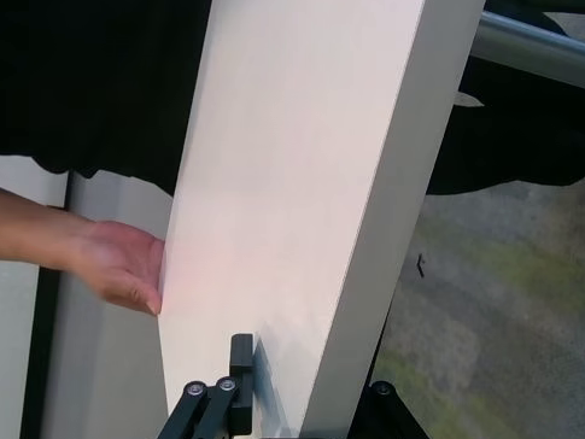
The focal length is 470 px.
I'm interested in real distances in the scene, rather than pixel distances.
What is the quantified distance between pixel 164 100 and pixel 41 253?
8.17 inches

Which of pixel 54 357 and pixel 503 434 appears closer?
pixel 503 434

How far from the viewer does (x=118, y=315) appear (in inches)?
55.11

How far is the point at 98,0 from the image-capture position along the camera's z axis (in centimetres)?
44.0

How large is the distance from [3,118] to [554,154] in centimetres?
77.0

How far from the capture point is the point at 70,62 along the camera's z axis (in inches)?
17.94

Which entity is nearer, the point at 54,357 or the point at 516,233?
the point at 516,233

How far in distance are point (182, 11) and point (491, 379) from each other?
1.049 m

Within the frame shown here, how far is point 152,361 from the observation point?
1.466 meters

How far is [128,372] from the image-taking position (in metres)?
1.447

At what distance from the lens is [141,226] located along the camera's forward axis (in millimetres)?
1364

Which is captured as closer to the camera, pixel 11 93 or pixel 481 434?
pixel 11 93

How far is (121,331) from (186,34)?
3.761ft

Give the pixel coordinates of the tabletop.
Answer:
[297,176]

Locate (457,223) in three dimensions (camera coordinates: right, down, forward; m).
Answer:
(0.454, 0.012, 1.341)

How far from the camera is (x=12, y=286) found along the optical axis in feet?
4.196

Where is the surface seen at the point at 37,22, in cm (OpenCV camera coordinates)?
(-24.0, -18.7, 42.8)

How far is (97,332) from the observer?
1.388m
